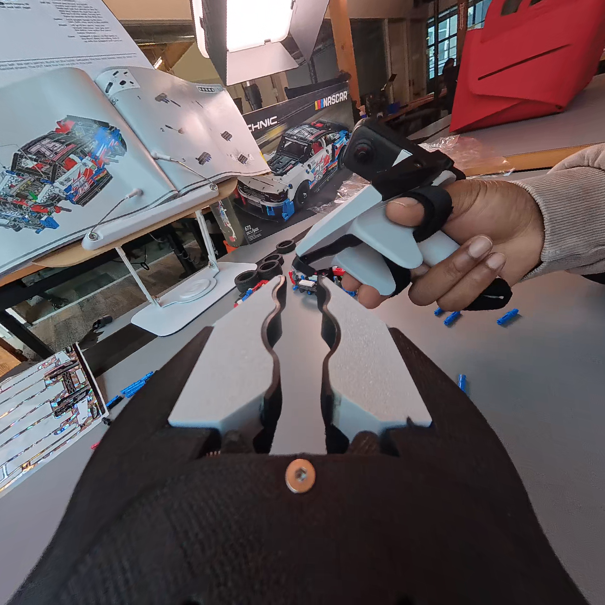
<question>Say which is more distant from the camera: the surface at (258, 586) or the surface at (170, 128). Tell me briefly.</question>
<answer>The surface at (170, 128) is more distant.</answer>
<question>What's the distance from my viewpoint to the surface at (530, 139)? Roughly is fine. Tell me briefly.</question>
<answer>The depth is 58 centimetres.</answer>
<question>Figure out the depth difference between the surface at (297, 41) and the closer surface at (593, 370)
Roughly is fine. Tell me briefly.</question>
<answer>Roughly 38 centimetres.</answer>
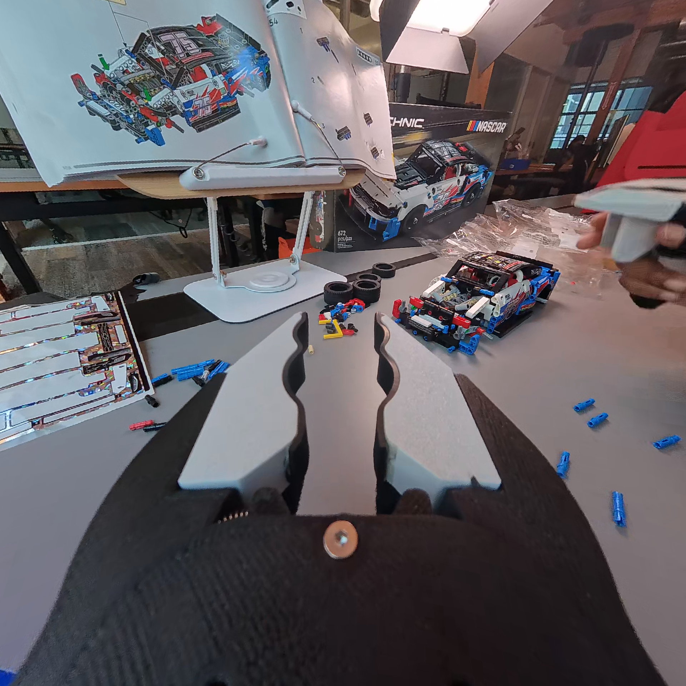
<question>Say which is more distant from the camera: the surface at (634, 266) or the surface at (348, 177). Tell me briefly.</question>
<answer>The surface at (348, 177) is more distant.</answer>
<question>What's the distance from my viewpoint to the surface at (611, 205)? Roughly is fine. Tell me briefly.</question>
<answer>The depth is 24 centimetres.</answer>
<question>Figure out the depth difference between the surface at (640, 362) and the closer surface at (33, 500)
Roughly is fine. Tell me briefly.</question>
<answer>Roughly 15 centimetres.</answer>
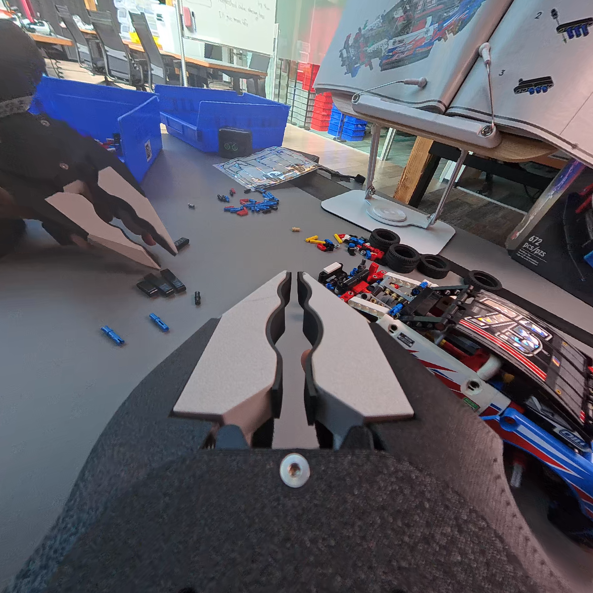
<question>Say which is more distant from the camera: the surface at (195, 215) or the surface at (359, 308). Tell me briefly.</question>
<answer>The surface at (195, 215) is more distant.</answer>
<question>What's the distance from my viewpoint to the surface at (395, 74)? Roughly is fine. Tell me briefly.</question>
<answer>The depth is 35 centimetres.</answer>
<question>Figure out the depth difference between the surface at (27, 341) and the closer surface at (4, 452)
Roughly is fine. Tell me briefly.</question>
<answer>Roughly 5 centimetres.</answer>
